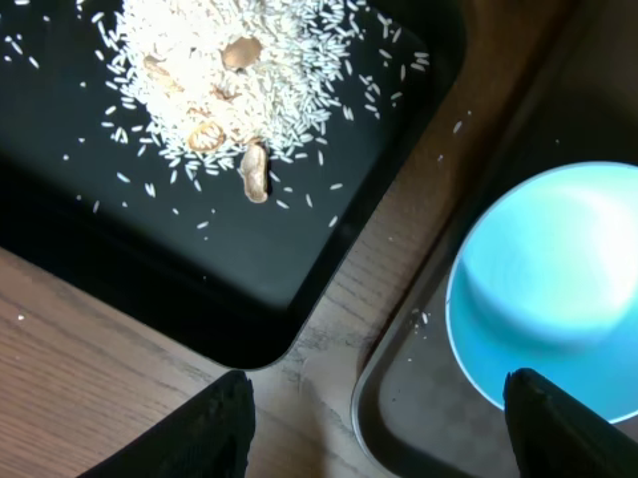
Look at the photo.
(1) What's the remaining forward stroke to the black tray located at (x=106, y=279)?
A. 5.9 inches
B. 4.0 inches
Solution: B. 4.0 inches
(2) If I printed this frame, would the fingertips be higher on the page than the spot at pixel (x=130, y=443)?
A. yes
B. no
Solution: A. yes
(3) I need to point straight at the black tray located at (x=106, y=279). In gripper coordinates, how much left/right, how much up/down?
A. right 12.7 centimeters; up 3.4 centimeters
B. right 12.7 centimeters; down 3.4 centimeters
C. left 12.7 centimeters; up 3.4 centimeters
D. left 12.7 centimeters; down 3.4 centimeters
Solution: D. left 12.7 centimeters; down 3.4 centimeters
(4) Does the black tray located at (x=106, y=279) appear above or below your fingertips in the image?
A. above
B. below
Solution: A. above
